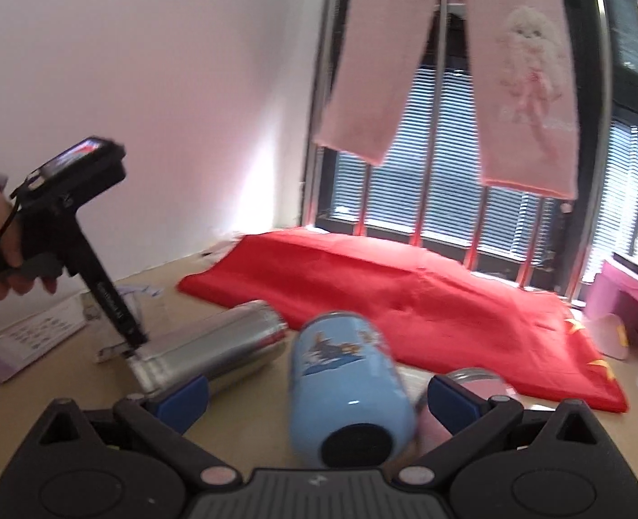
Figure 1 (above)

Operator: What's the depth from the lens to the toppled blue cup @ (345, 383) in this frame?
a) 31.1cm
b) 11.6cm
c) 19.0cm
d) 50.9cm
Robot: c
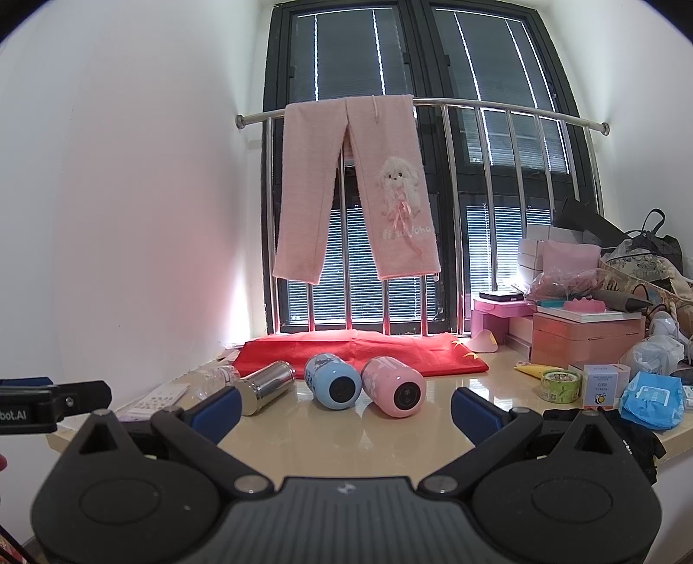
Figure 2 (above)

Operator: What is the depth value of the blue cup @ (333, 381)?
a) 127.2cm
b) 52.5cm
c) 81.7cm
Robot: b
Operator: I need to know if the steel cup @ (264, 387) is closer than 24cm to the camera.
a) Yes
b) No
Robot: b
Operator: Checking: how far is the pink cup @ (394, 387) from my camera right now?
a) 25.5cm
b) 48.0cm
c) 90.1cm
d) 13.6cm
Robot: b
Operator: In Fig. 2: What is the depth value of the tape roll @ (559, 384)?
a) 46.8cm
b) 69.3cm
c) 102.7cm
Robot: a
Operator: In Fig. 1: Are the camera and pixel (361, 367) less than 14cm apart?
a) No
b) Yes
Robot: a
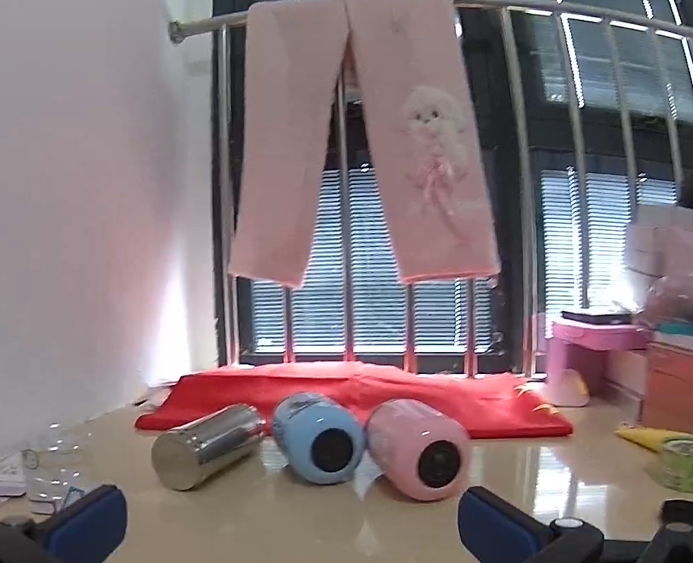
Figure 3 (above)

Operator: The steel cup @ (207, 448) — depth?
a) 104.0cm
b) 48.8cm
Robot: b
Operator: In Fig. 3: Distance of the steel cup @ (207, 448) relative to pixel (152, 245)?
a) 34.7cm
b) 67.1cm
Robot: b
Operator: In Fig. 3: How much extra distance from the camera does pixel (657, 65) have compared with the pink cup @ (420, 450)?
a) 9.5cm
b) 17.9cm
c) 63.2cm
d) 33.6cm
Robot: c
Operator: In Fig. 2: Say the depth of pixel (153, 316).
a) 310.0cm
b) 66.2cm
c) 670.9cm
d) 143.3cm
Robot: b
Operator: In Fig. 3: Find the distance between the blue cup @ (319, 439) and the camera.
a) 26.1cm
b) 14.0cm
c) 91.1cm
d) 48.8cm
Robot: d
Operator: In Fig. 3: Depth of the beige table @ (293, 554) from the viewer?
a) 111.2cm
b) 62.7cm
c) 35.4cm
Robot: c
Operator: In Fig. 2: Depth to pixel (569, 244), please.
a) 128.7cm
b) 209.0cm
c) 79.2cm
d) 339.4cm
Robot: c
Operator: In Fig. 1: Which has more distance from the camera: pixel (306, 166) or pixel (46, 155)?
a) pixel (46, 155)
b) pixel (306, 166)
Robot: b
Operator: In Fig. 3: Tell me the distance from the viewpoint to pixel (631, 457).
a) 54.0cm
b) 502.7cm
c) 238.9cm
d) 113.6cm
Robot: a
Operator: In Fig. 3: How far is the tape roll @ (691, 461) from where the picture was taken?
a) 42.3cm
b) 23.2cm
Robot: a
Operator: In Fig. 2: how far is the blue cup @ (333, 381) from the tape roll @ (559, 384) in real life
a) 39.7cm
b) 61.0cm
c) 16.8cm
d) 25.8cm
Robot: a
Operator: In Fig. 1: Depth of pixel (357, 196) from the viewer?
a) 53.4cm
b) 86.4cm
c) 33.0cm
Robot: b
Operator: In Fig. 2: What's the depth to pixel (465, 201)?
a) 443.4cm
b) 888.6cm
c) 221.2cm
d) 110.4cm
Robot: d
